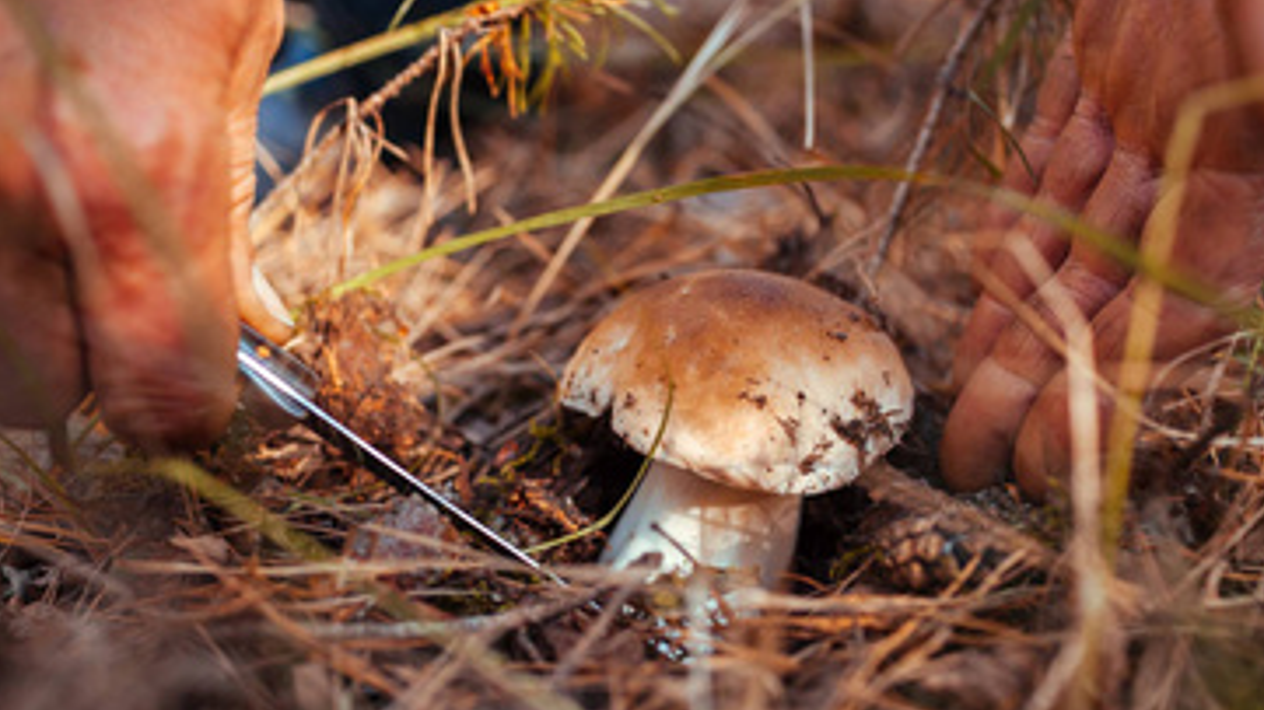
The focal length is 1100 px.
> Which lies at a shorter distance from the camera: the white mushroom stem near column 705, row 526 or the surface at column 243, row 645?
The surface at column 243, row 645
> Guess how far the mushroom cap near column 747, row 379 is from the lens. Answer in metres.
Roughly 0.188 m
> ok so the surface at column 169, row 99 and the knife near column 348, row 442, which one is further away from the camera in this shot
The knife near column 348, row 442
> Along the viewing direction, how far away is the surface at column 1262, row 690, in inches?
Roughly 5.7 in
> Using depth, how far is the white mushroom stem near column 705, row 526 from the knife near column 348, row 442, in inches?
Roughly 2.7 in
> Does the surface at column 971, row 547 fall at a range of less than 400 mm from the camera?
Yes
